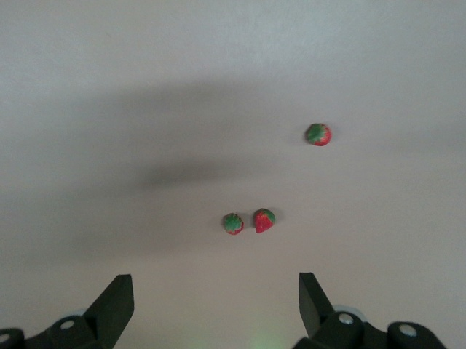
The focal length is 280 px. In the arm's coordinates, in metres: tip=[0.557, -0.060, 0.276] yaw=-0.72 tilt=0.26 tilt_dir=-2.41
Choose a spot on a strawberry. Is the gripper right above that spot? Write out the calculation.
Strawberry: at (317, 134)
Spot straight below the gripper: (231, 147)
Gap right in the image ≈ 0.123 m
Gap up in the image ≈ 0.025 m
Image right, in the arm's axes = (cos(yaw), sin(yaw)) = (cos(-0.72), sin(-0.72)) = (0.752, -0.659)
Image up, in the arm's axes = (-sin(yaw), cos(yaw)) = (0.659, 0.752)
Move = gap right · image right + gap up · image up = 0.123 · (0.752, -0.659) + 0.025 · (0.659, 0.752) = (0.109, -0.062) m
New position = tip + move = (0.557, -0.060) + (0.109, -0.062) = (0.666, -0.122) m
Distance to move = √(0.109² + (-0.062)²) = 0.125 m
Lined up (within 0.02 m)? 0.125 ≥ 0.02, so no
